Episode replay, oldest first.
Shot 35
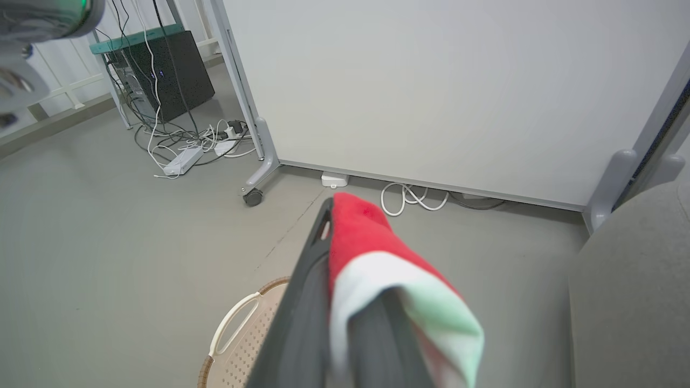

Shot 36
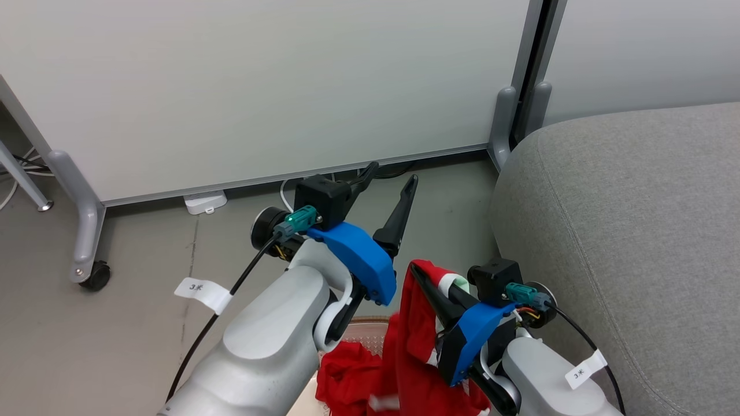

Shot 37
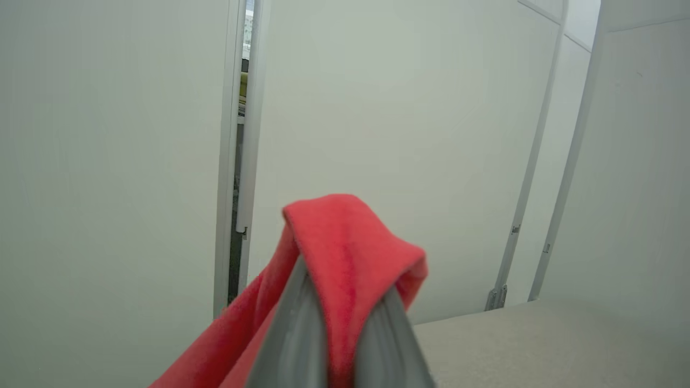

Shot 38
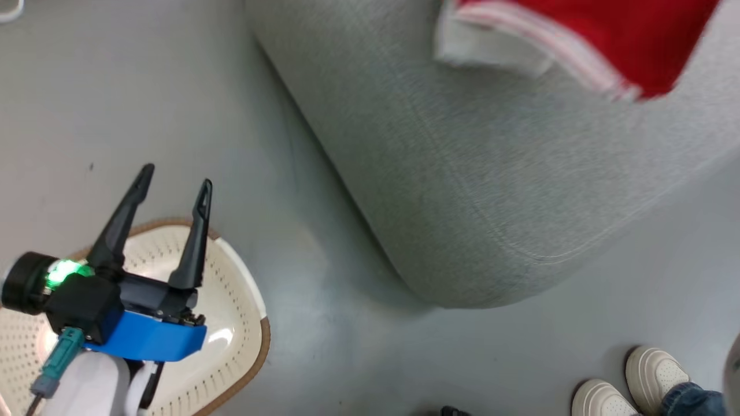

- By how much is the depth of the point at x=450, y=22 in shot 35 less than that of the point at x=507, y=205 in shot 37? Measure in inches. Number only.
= 17.8
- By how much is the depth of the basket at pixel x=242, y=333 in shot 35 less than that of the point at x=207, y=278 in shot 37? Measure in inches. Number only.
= 6.2
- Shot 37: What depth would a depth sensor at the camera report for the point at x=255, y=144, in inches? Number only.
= 22.3
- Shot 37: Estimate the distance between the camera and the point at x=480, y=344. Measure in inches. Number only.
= 21.1
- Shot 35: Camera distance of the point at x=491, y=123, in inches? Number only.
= 23.1
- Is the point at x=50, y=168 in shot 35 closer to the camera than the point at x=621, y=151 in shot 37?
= no
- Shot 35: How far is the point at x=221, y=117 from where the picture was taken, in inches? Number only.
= 66.5
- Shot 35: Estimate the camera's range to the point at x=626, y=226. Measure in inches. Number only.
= 13.0
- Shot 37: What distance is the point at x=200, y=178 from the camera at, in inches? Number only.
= 21.4
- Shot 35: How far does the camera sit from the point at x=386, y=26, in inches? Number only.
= 21.9
